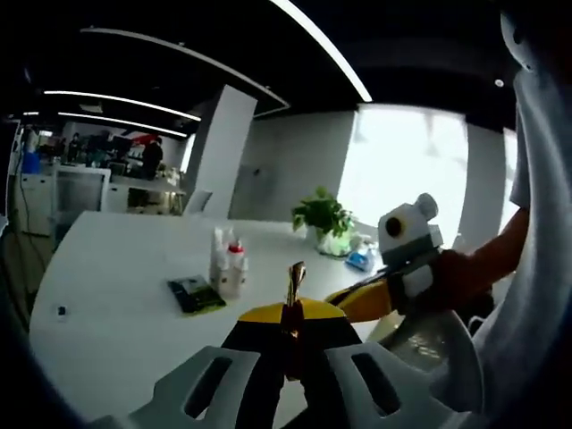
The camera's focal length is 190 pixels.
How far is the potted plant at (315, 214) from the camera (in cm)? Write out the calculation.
Physical span ~ 33.4 cm
Edge pixels: (301, 200), (338, 237)
Apparent span = sqrt((338 - 301)**2 + (237 - 200)**2) = 52 px
Depth = focal length * physical span / apparent span = 190 * 33.4 / 52 = 122.0 cm
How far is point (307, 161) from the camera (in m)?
3.040
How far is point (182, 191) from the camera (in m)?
2.345
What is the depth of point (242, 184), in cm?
391.0
